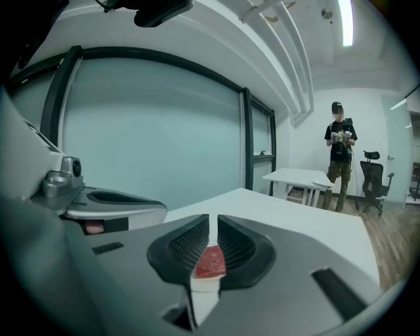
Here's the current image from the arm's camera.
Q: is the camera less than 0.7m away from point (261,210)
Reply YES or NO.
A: YES.
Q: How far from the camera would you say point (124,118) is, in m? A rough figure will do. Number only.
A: 0.46
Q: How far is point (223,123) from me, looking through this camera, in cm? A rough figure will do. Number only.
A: 94
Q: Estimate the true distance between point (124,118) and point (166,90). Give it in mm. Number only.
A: 362
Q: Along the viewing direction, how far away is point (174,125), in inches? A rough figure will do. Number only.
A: 26
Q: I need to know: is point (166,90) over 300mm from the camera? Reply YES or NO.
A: YES.
